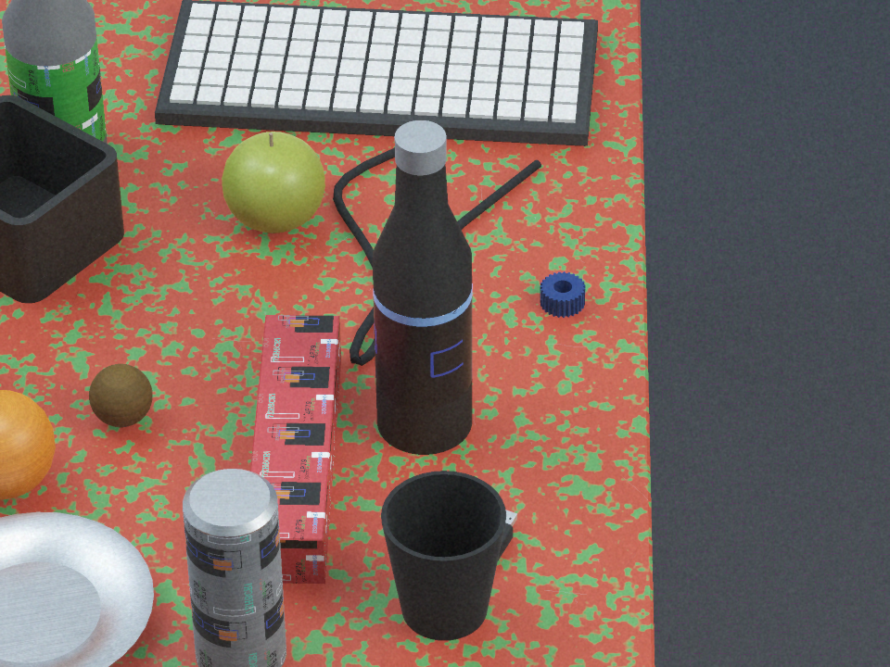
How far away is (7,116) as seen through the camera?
218.5cm

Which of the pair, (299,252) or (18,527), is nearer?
(18,527)

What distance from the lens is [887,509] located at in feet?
9.895

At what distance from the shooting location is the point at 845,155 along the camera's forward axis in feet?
11.141

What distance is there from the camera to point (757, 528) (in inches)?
118.09

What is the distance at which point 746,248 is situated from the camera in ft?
10.786

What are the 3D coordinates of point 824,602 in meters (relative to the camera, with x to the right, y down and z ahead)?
(0.342, 0.243, 2.931)

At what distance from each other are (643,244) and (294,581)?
0.381 metres

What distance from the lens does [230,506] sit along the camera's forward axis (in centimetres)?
180.5

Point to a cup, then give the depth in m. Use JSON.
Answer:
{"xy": [443, 550], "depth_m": 1.931}

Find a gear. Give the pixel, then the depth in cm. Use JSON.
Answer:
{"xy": [562, 295], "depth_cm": 211.1}

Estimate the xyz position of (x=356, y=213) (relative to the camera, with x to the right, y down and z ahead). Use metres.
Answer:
(-0.060, -0.081, 2.194)

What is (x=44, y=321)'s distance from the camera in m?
2.116

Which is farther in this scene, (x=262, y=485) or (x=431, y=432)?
(x=431, y=432)

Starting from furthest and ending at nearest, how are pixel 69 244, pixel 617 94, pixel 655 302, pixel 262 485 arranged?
pixel 655 302 > pixel 617 94 > pixel 69 244 > pixel 262 485

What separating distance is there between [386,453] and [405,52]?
0.385m

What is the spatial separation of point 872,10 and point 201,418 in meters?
1.702

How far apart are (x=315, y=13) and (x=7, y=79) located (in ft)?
0.735

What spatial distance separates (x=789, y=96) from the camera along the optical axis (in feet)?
11.378
